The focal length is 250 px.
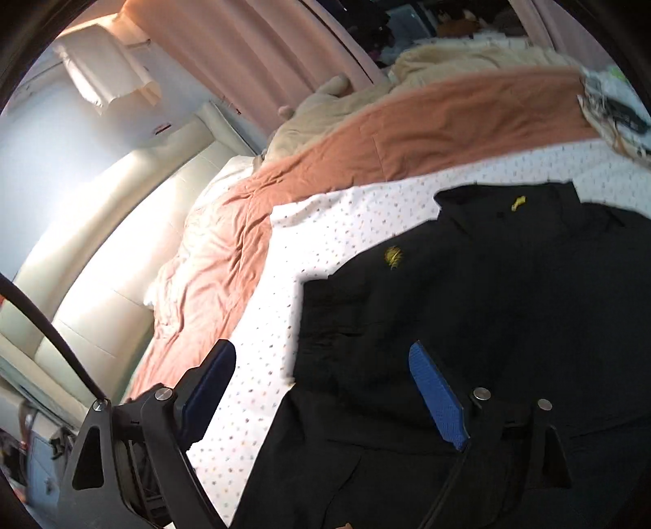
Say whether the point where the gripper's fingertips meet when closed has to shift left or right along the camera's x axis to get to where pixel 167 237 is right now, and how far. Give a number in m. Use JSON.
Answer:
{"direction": "left", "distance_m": 0.731}

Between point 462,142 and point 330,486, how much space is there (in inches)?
21.55

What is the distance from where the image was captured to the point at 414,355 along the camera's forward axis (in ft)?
0.35

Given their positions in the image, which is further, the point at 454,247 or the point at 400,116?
the point at 400,116

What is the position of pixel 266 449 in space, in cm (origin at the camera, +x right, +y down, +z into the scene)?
(-6.1, 18.6, 22.2)

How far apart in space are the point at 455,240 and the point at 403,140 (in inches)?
9.98

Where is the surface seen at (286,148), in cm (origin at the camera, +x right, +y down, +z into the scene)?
(-13.0, -45.4, 81.8)

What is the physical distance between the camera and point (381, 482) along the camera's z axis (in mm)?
154

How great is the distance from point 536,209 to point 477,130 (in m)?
0.22

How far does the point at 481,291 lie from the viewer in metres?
0.23

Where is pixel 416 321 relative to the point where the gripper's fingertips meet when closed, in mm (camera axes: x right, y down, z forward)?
(98, 11, 125)

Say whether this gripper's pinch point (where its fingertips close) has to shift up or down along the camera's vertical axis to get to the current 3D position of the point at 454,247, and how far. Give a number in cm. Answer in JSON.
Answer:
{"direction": "up", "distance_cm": 7.2}

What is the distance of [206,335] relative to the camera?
1.757 feet

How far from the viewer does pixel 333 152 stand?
514 mm

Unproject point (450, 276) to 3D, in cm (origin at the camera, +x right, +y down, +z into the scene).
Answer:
(14.5, 0.0, 26.5)

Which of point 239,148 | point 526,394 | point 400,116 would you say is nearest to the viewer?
point 526,394

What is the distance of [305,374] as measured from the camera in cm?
28.1

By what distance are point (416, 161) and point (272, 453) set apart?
0.51 metres

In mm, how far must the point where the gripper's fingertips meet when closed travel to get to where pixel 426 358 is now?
54

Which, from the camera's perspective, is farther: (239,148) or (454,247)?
(239,148)

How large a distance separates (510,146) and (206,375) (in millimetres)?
546

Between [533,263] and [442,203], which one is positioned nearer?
[533,263]

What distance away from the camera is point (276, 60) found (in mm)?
932

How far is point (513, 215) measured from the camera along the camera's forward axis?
0.26m

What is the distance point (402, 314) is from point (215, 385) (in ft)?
0.74

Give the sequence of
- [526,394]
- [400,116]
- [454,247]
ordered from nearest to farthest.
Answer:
[526,394], [454,247], [400,116]

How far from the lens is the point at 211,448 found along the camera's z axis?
277mm
